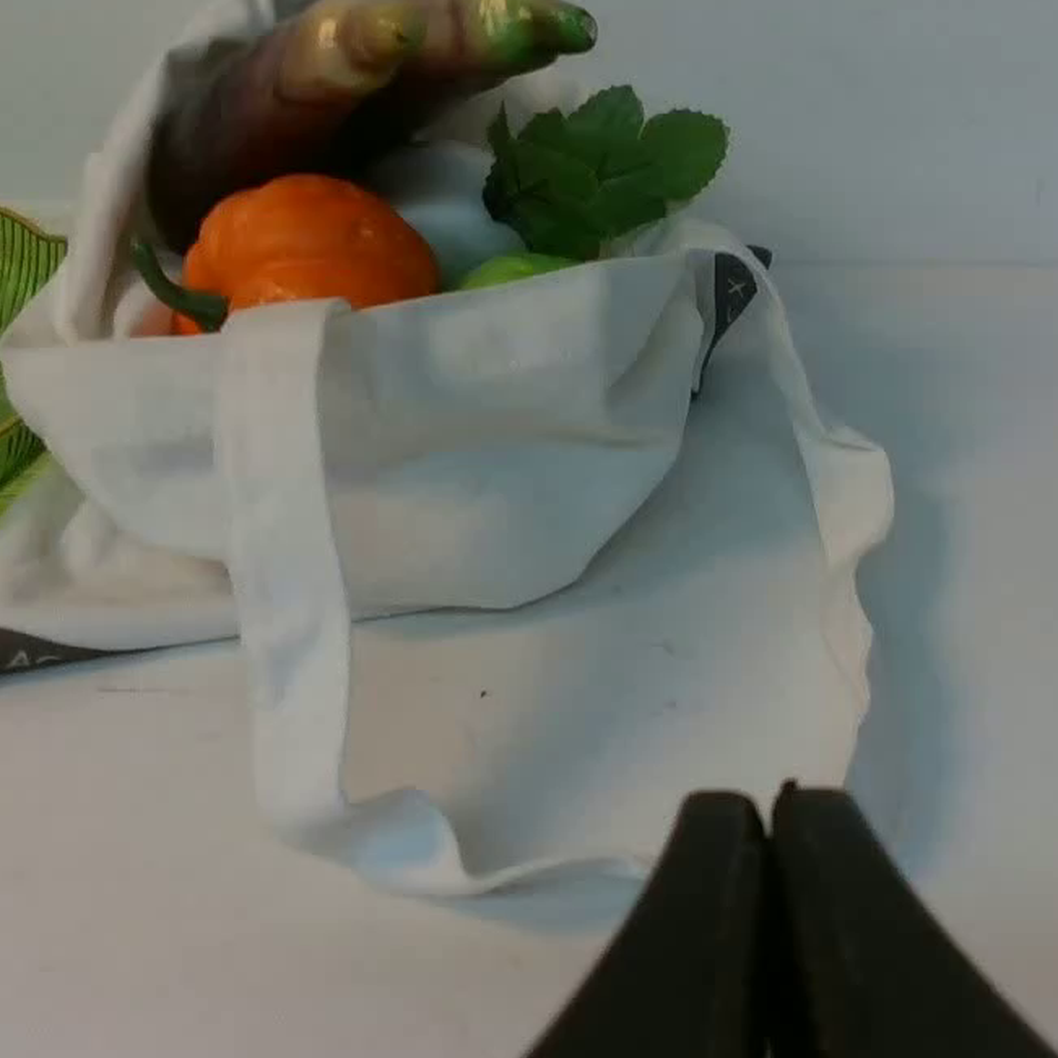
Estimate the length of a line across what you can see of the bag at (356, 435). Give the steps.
True size ≈ 23.1 cm
Edges: (46, 289), (865, 677)
Apparent size = sqrt((865 - 46)^2 + (677 - 289)^2) = 906 px
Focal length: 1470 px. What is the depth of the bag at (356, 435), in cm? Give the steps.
Distance = focal length * true size / apparent size = 1470 * 23.1 / 906 = 37.5 cm
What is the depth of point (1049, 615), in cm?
38.4
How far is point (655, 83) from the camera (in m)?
0.537
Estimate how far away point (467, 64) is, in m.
0.355
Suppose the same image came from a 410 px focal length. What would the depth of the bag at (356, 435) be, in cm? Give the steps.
Distance = focal length * true size / apparent size = 410 * 23.1 / 906 = 10.5 cm
